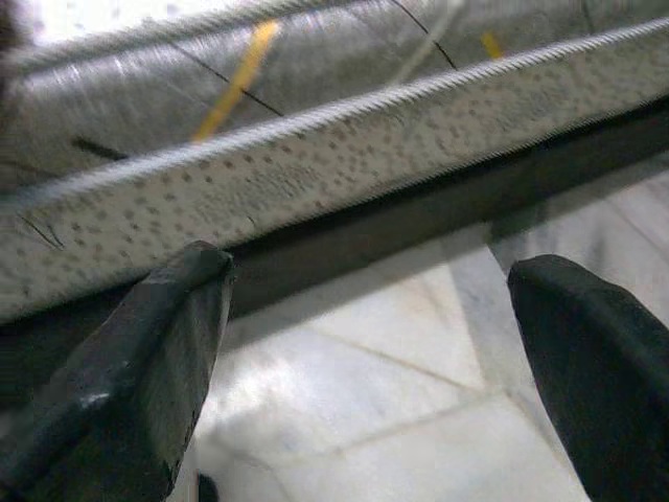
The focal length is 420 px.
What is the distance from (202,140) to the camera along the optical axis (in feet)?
0.931

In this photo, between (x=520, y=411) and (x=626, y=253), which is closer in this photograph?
(x=520, y=411)

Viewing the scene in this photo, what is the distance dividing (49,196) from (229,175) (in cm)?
11.6

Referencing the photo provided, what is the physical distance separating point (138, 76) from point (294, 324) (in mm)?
430

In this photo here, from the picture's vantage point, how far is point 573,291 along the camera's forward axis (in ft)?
0.253

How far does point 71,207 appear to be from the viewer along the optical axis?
276 mm

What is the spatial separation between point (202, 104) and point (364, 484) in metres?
0.490

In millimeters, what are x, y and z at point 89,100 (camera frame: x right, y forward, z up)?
(-136, 238, 80)

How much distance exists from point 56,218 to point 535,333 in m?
0.293

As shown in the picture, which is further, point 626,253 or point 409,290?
point 626,253

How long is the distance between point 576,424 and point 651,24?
0.511 m

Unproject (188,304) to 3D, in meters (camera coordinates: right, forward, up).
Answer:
(-0.024, 0.072, -0.010)

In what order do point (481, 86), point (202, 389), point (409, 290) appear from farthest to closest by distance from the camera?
point (409, 290) > point (481, 86) > point (202, 389)

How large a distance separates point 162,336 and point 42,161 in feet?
0.791

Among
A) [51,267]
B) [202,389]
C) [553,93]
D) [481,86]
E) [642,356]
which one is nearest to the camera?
[642,356]

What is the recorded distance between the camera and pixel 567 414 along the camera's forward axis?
0.080 meters

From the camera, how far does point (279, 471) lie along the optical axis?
1.742 feet

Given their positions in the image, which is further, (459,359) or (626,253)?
(626,253)

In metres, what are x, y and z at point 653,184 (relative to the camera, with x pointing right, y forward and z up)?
(0.633, 0.841, 0.118)

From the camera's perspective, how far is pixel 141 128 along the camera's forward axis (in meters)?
0.260

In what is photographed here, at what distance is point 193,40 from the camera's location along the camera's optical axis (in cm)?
24.8

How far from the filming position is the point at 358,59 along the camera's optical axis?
0.984 ft

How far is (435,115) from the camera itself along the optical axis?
38.3cm
